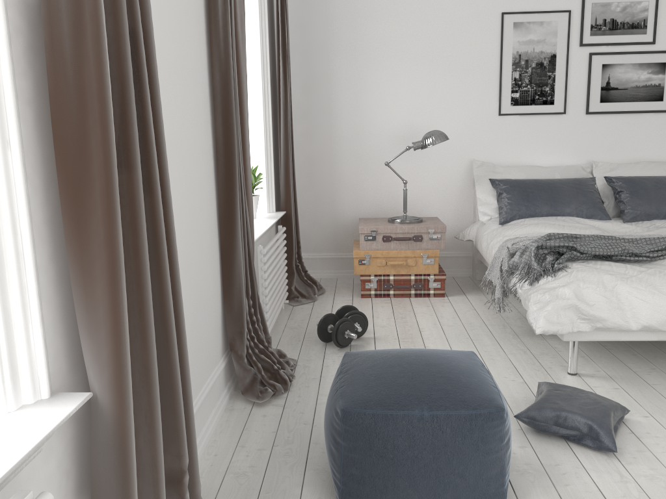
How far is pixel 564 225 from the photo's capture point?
13.3 feet

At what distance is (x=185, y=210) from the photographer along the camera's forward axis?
6.98ft

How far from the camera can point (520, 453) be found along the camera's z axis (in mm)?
2185

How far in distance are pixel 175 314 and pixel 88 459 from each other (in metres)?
0.39

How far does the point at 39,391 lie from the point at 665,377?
2.82 m

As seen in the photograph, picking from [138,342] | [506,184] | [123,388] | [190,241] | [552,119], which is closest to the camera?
[123,388]

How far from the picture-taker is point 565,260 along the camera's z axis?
306 centimetres

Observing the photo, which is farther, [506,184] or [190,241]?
[506,184]

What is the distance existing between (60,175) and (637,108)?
15.8 feet

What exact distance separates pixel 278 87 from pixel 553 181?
7.21 feet

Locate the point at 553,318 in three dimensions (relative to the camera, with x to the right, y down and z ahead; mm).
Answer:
(1013, 318, 2647)

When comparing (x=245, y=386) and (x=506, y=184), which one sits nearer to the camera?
(x=245, y=386)

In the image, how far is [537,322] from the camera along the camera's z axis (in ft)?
8.68

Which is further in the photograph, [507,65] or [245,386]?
[507,65]

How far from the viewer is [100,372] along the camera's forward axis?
1.17 metres

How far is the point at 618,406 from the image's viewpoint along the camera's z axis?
237 cm

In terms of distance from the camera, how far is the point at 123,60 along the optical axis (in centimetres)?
120

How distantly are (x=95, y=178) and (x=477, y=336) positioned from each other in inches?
110

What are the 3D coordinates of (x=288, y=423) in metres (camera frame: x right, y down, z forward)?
(-0.19, 0.74, 2.45)

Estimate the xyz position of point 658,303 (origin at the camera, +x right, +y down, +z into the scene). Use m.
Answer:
(1.50, 0.25, 2.66)

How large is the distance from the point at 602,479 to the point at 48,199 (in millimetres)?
1952

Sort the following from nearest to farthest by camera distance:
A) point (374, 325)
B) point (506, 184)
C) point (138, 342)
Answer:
point (138, 342)
point (374, 325)
point (506, 184)

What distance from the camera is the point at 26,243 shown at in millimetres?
1101
